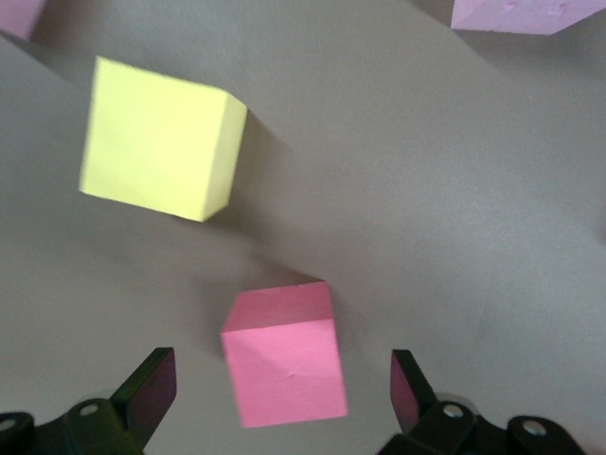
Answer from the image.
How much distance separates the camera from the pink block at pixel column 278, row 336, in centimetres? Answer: 19.1 centimetres.
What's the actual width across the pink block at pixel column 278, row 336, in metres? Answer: 0.058 metres.
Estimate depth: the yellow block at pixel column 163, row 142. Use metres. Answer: 0.170 metres.
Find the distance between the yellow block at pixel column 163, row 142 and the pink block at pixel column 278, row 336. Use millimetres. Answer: 111 millimetres.
